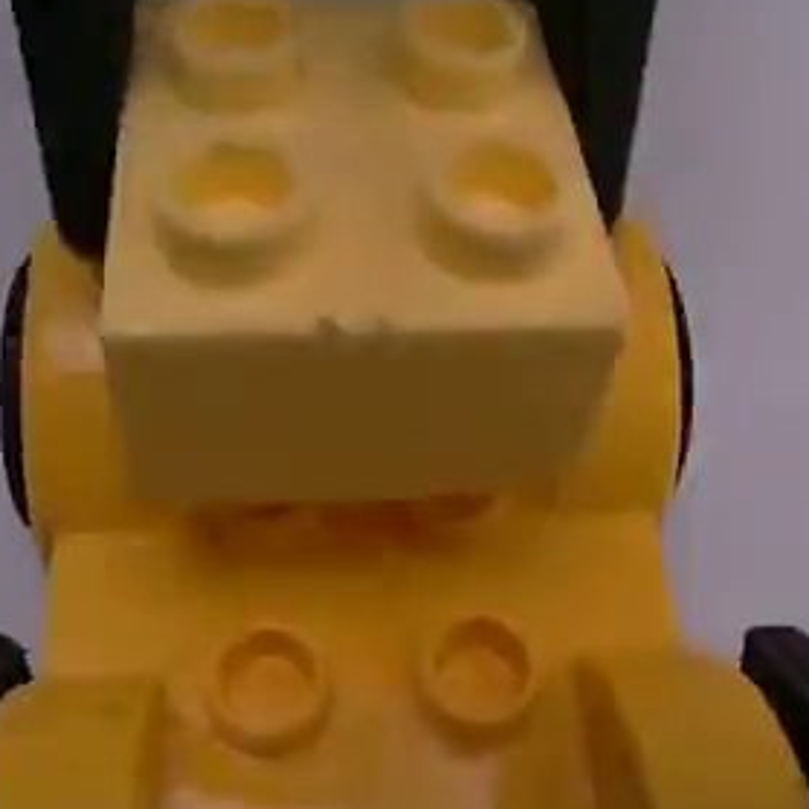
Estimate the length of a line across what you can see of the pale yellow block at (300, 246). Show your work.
Real size ≈ 3.2 cm
Endpoints: (108, 246), (610, 246)
Size in the image = 610 - 108 = 502 px
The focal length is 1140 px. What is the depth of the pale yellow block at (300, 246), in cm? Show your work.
Distance = focal length · real size / size in the image = 1140 · 3.2 / 502 = 7.3 cm
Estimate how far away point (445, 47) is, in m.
0.082
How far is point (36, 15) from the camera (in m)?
0.077
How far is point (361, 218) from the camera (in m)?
0.073
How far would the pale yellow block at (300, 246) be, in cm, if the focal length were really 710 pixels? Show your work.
Distance = focal length · real size / size in the image = 710 · 3.2 / 502 = 4.5 cm
